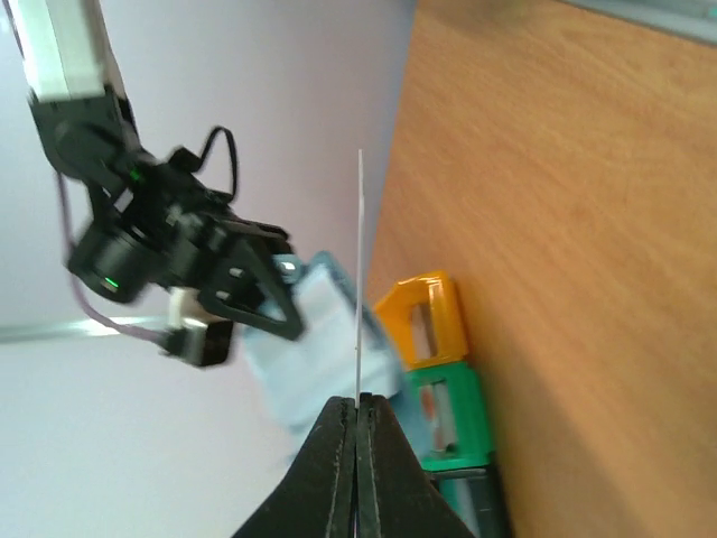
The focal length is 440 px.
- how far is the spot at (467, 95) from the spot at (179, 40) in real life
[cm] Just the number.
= 43.5
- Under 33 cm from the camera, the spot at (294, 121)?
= No.
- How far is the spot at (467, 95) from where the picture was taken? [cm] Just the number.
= 54.0
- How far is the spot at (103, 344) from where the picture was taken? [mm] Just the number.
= 915
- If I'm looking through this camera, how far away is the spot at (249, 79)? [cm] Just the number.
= 70.8
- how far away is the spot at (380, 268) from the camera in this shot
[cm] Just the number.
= 90.7
